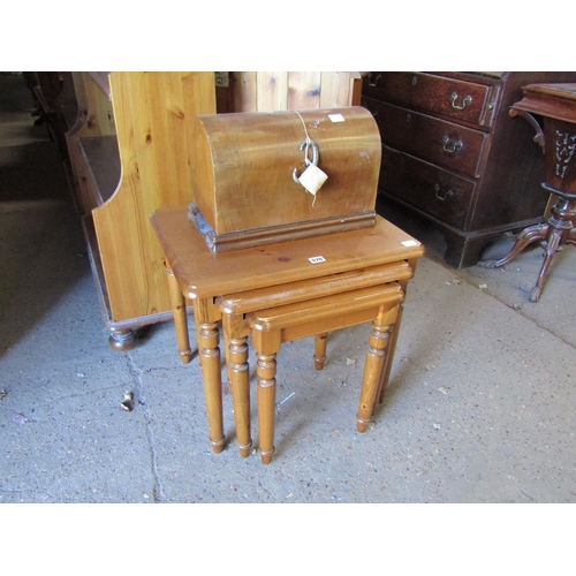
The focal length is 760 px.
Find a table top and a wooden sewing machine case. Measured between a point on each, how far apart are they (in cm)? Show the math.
Table top: at (273, 257), depth ≈ 172.8 cm
Wooden sewing machine case: at (274, 171), depth ≈ 170.0 cm
Gap in the image plane ≈ 19.2 cm
Depth gap = 172.8 - 170.0 = 2.8 cm
Distance = √(gap in the image plane² + depth gap²) = √(19.2² + 2.8²) = 19.4 cm
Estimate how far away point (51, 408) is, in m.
2.123
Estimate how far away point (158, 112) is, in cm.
202.7
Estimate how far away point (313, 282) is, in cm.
169.6
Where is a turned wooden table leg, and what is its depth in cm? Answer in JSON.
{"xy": [211, 368], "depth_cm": 183.1}
